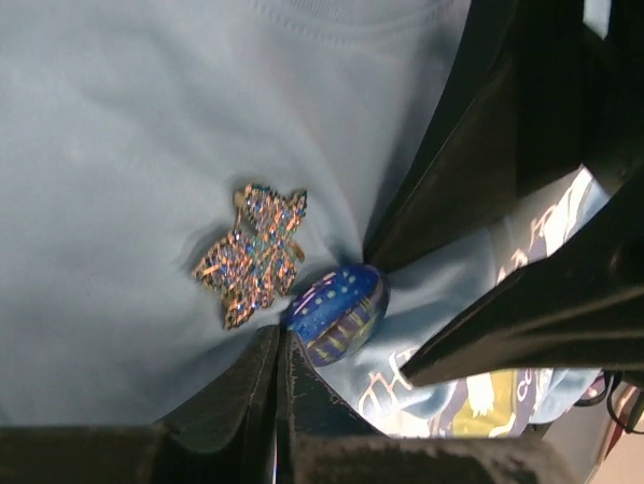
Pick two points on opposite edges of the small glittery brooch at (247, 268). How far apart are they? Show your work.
Physical span ~ 3.5 cm
Opposite edges: (225, 310), (286, 197)
Span in the image = sqrt((286 - 225)**2 + (310 - 197)**2) = 128 px
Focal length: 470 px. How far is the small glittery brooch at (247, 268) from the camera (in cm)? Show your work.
Distance from the camera = focal length * physical span / span in the image = 470 * 3.5 / 128 = 12.9 cm
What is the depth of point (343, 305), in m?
0.147
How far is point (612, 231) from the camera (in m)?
0.082
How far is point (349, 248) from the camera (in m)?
0.150
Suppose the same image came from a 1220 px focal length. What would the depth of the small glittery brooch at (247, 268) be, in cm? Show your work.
Distance from the camera = focal length * physical span / span in the image = 1220 * 3.5 / 128 = 33.4 cm
